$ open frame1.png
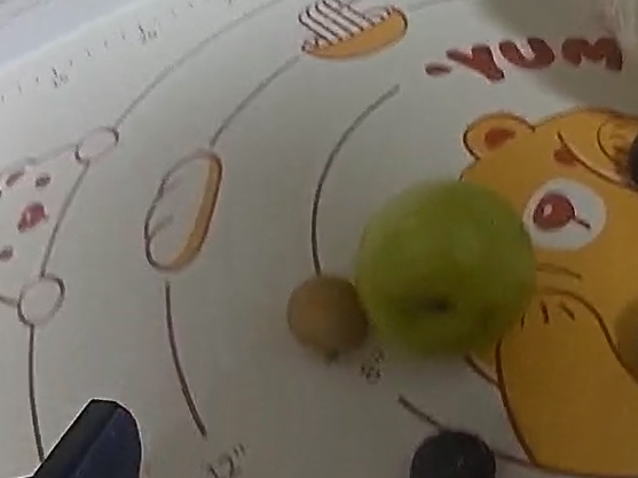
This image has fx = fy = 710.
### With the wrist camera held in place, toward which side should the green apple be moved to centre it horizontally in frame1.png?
Left.

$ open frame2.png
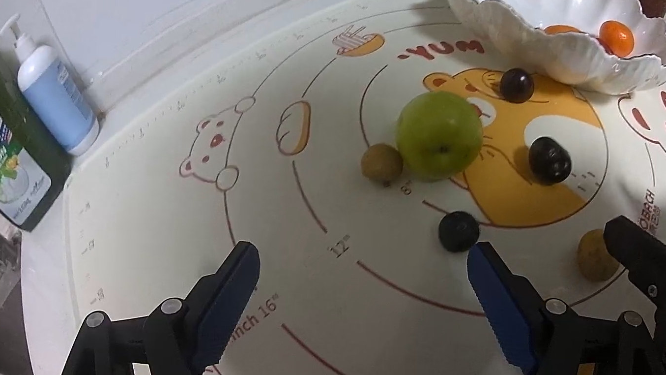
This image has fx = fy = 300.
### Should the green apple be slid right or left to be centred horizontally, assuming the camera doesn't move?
Left.

